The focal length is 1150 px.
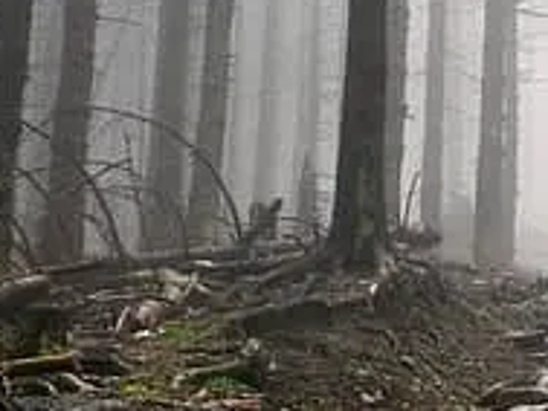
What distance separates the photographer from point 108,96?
140 ft

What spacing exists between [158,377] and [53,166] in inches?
247

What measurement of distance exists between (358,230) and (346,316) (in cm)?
130

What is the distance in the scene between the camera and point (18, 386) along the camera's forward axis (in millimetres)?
5549

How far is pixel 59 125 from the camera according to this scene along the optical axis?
13.4m

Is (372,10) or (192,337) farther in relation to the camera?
(372,10)

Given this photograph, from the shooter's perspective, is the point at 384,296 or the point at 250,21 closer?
the point at 384,296

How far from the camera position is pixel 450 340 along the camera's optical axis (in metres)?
10.1

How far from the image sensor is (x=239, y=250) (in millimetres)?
11489

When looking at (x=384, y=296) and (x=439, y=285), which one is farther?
(x=439, y=285)

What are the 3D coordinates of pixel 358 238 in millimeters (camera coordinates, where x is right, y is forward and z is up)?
(726, 9817, -288)

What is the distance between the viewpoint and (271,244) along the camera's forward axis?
40.5 ft

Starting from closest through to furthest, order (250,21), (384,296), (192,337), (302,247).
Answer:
(192,337) < (384,296) < (302,247) < (250,21)

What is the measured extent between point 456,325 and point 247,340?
374cm

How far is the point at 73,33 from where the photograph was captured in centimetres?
1425

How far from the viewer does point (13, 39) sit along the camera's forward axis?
1156cm

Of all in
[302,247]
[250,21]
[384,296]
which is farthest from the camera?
[250,21]

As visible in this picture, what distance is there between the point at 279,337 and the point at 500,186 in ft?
49.4

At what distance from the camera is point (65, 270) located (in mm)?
9846

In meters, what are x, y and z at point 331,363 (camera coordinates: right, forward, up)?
(0.39, 7.69, -1.06)

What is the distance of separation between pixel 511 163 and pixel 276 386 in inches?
724

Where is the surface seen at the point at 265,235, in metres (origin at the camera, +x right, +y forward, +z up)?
(-0.08, 13.49, -0.36)

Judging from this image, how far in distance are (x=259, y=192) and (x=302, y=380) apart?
23.4 metres
